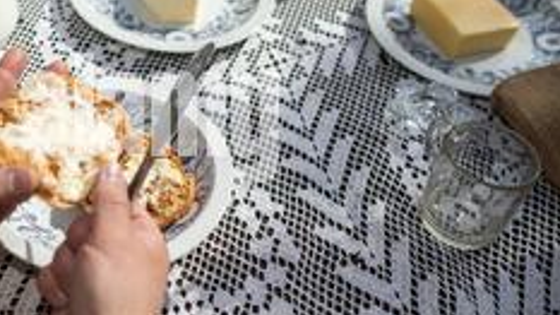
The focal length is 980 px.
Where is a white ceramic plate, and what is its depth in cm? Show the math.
Location: (195, 155)
Edges: (3, 246), (227, 145)
Size in pixels = √((227 − 3)² + (246 − 145)²) = 246 px
True size ≈ 19.2 cm
Depth = focal length × true size / size in pixels = 980 × 19.2 / 246 = 76.5 cm
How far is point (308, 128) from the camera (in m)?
0.856
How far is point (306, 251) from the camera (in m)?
0.758
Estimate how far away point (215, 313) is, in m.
0.712
